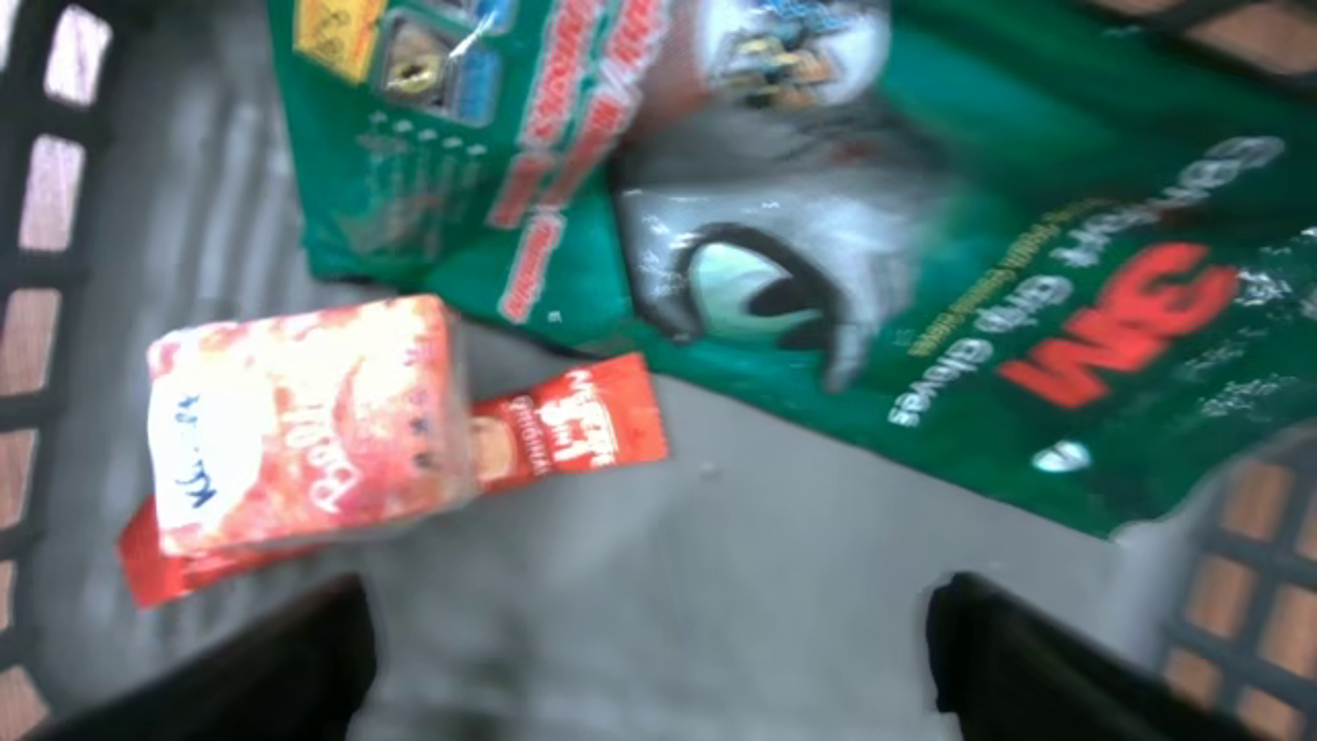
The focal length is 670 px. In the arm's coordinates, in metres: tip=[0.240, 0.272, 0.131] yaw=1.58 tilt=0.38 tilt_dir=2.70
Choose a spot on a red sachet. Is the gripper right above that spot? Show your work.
Red sachet: at (587, 420)
Spot straight below the gripper: (597, 450)
Gap right in the image ≈ -0.003 m
Gap up in the image ≈ 0.008 m
Image right, in the arm's axes = (cos(yaw), sin(yaw)) = (cos(1.58), sin(1.58)) = (-0.009, 1.000)
Image up, in the arm's axes = (-sin(yaw), cos(yaw)) = (-1.000, -0.009)
Move = gap right · image right + gap up · image up = -0.003 · (-0.009, 1.000) + 0.008 · (-1.000, -0.009) = (-0.008, -0.003) m
Goal = tip + move = (0.240, 0.272) + (-0.008, -0.003) = (0.232, 0.269) m
Distance to move = √((-0.008)² + (-0.003)²) = 0.009 m
Lined up (within 0.02 m)? 0.009 < 0.02, so yes
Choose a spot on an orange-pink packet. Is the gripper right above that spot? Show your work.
Orange-pink packet: at (309, 445)
Spot straight below the gripper: (597, 450)
Gap right in the image ≈ -0.071 m
Gap up in the image ≈ 0.008 m
Image right, in the arm's axes = (cos(yaw), sin(yaw)) = (cos(1.58), sin(1.58)) = (-0.009, 1.000)
Image up, in the arm's axes = (-sin(yaw), cos(yaw)) = (-1.000, -0.009)
Move = gap right · image right + gap up · image up = -0.071 · (-0.009, 1.000) + 0.008 · (-1.000, -0.009) = (-0.007, -0.071) m
Goal = tip + move = (0.240, 0.272) + (-0.007, -0.071) = (0.233, 0.201) m
Distance to move = √((-0.007)² + (-0.071)²) = 0.071 m
Lined up (within 0.02 m)? 0.071 ≥ 0.02, so no
